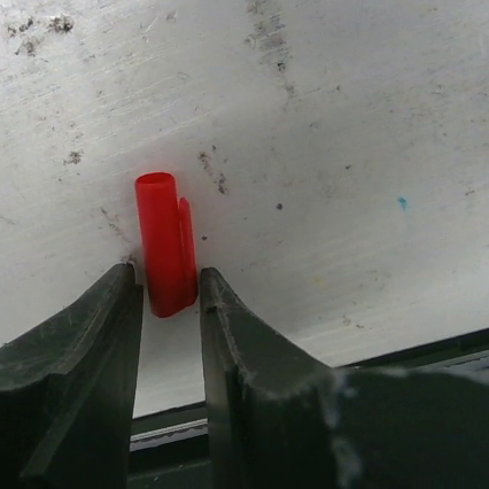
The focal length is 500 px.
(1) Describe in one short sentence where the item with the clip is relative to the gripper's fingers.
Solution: It is between the tips of the two gripper fingers.
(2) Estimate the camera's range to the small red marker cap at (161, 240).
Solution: approximately 5.4 inches
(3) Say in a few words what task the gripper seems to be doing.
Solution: picking up or placing a small object
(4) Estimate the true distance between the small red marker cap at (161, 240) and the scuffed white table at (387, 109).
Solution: approximately 2.7 inches
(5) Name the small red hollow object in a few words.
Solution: a pen or marker cap
